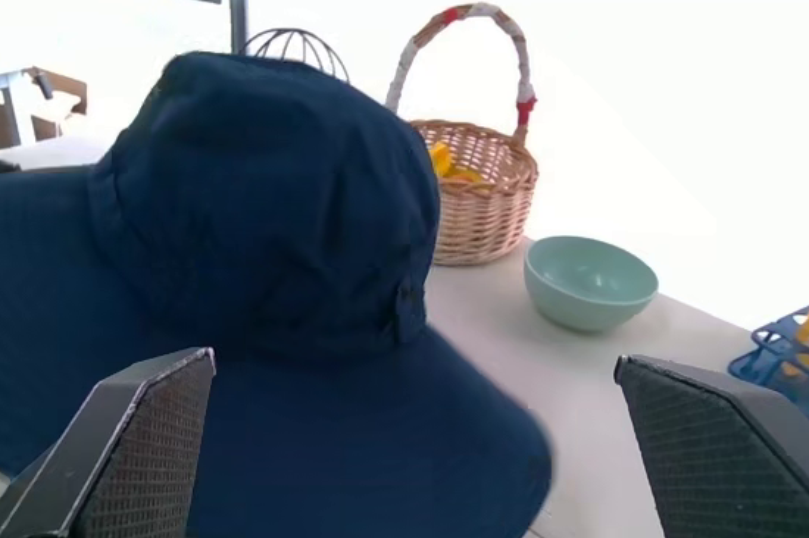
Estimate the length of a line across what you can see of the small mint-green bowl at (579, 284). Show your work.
True size ≈ 12.6 cm
Endpoints: (525, 284), (658, 284)
Size in pixels = 658 - 525 = 133 px
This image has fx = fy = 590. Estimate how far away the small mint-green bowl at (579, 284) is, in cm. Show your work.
Depth = focal length × true size / size in pixels = 590 × 12.6 / 133 = 55.9 cm
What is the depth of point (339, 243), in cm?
25.9
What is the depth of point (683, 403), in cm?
8.5
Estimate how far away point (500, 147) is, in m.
0.701
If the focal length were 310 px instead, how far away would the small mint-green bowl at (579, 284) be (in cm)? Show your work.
Depth = focal length × true size / size in pixels = 310 × 12.6 / 133 = 29.4 cm
